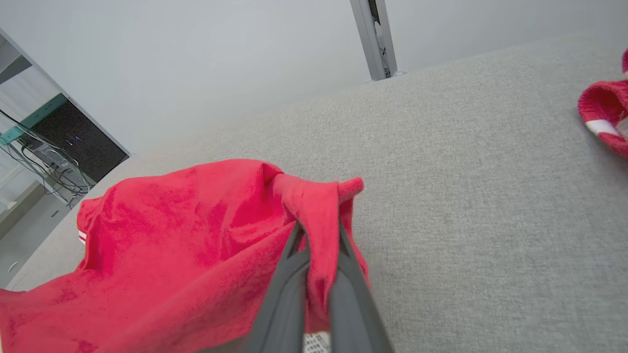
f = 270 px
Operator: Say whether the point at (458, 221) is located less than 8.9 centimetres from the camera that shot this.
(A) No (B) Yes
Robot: (A) No
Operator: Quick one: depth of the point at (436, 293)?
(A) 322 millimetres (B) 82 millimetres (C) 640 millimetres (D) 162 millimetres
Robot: (D) 162 millimetres
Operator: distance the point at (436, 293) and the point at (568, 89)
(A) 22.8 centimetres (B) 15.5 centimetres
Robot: (A) 22.8 centimetres
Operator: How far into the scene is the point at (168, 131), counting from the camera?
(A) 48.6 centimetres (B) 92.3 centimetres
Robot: (B) 92.3 centimetres
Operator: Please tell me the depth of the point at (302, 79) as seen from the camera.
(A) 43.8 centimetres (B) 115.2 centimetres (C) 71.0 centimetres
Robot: (C) 71.0 centimetres
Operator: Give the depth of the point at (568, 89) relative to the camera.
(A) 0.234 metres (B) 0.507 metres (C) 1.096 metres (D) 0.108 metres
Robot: (A) 0.234 metres
